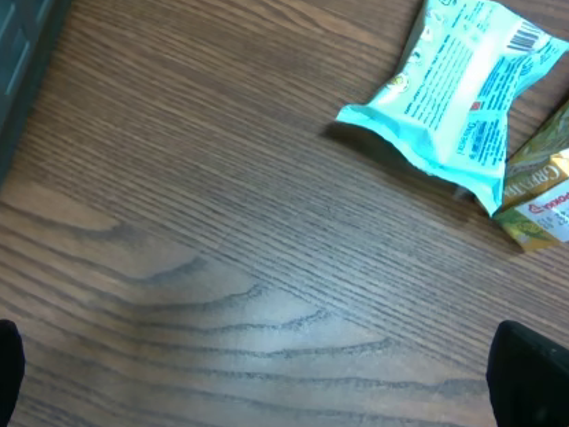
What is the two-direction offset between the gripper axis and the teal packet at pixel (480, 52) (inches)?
4.7 inches to the right and 1.4 inches up
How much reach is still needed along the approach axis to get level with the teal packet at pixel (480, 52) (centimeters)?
roughly 16.7 centimeters
